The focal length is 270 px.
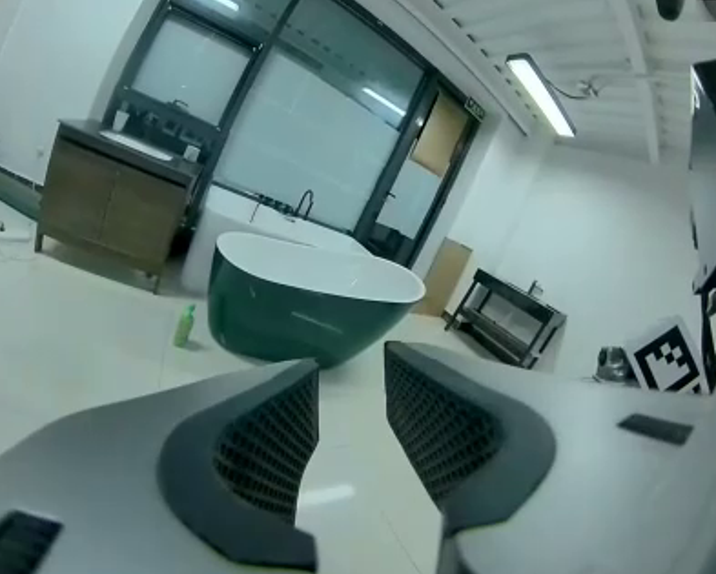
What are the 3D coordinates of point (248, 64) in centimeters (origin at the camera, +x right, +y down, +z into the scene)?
(-87.9, -170.0, 160.0)

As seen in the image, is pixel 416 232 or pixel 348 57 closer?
pixel 348 57

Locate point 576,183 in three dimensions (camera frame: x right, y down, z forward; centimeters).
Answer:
(256.9, -106.7, 255.1)

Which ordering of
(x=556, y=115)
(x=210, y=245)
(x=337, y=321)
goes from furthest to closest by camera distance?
(x=556, y=115), (x=210, y=245), (x=337, y=321)

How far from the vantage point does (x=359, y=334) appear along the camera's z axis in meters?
1.50

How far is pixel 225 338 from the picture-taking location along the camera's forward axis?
1.38m

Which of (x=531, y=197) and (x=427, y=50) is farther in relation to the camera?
(x=531, y=197)

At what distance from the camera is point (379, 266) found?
1.99 m

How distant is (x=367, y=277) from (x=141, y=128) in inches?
82.66

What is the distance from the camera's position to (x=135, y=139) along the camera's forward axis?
1213 millimetres

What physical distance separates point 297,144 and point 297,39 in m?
0.94

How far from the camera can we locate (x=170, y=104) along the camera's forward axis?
1.53 m

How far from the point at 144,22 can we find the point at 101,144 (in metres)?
1.21

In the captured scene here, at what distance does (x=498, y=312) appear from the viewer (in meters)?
3.17

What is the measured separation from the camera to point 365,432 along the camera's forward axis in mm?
1373

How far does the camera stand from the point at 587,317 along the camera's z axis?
2430 millimetres

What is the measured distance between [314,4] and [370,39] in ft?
2.07
